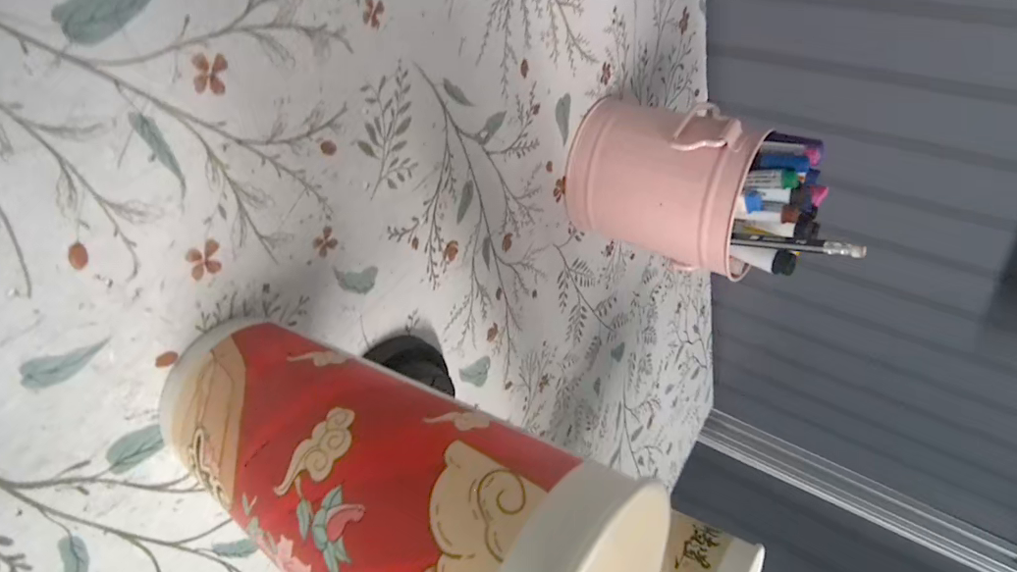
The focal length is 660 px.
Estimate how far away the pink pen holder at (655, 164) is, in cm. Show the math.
Physical size ~ 11.0 cm
Edge pixels: (568, 167), (739, 193)
Size in the image = sqrt((739 - 568)**2 + (193 - 167)**2) = 173 px
Depth = focal length * physical size / size in the image = 660 * 11.0 / 173 = 42.0 cm
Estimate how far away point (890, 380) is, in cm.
73.6
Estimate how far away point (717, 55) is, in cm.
59.4
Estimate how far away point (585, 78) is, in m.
0.43
